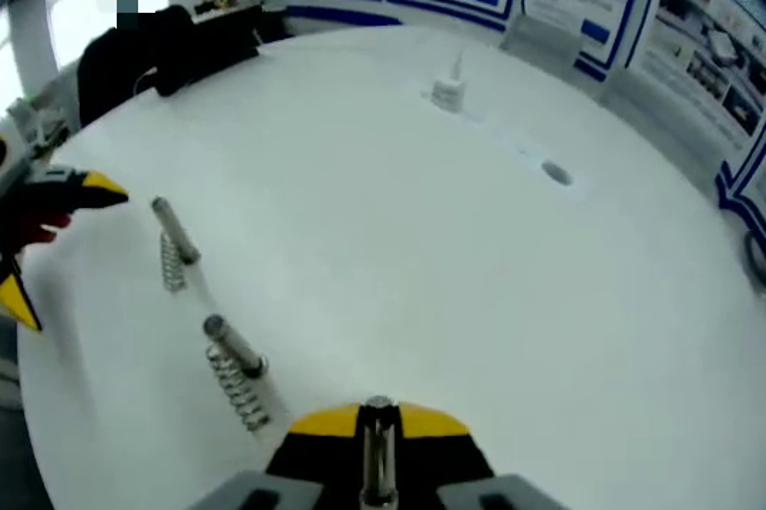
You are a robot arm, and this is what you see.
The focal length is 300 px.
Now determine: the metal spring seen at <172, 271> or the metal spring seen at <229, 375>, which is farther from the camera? the metal spring seen at <172, 271>
